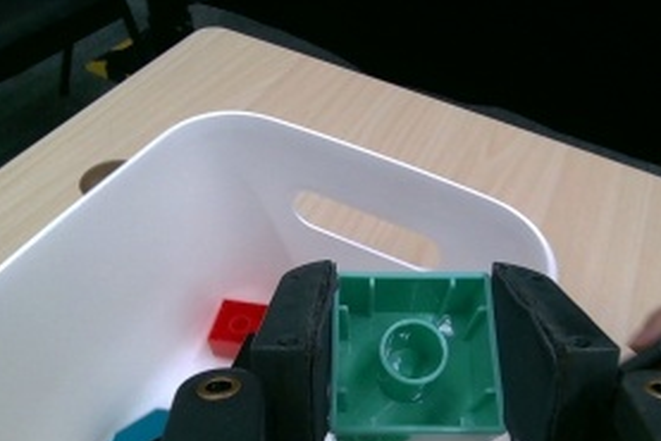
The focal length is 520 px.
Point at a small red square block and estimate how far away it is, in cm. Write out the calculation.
Location: (237, 318)
Edges: (219, 355), (245, 304)
Size in pixels = √((245 − 219)² + (355 − 304)²) = 57 px
Actual size ≈ 3.4 cm
Depth = focal length × actual size ÷ size in pixels = 520 × 3.4 ÷ 57 = 31.0 cm
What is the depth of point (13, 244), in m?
0.368
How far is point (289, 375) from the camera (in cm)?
7.3
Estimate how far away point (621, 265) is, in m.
0.409
